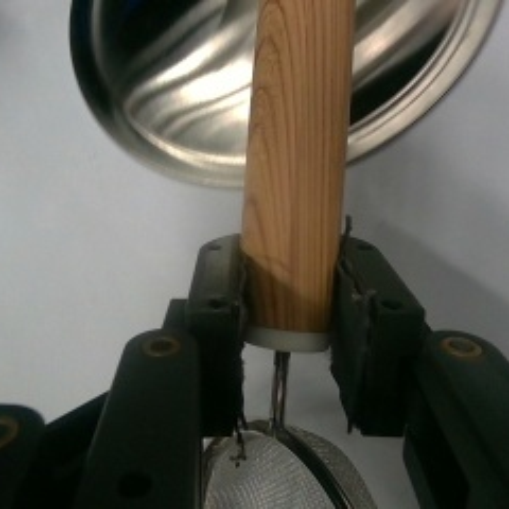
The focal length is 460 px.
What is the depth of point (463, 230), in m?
0.125
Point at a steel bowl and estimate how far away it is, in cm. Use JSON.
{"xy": [160, 51], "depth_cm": 15.8}
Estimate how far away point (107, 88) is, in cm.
16.5
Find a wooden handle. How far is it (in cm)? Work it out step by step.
Pixel: (306, 26)
Endpoints: (246, 161), (343, 167)
Apparent size = sqrt((343 - 246)^2 + (167 - 161)^2) = 97 px
True size: about 2.0 cm
Depth = focal length * true size / apparent size = 460 * 2.0 / 97 = 9.5 cm
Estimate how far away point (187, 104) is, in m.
0.152
